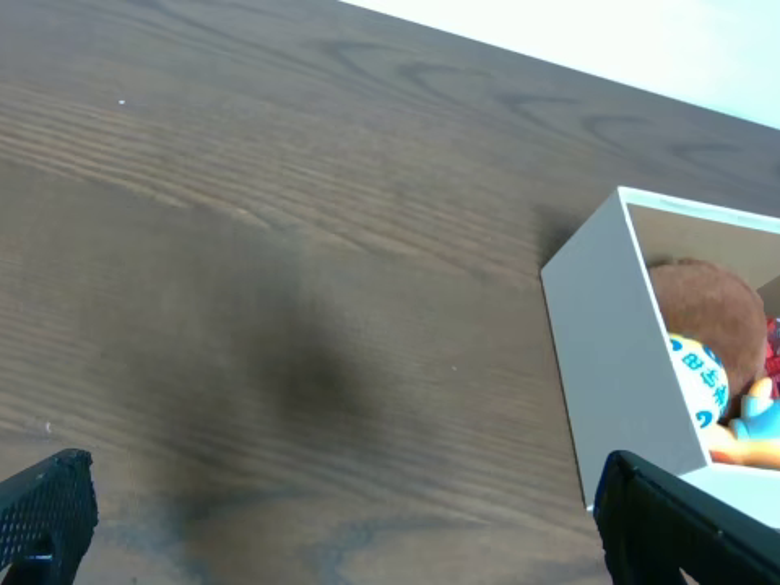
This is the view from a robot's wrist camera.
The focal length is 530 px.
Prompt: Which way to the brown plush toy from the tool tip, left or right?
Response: Right

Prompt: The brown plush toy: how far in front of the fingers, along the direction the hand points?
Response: 22.2 centimeters

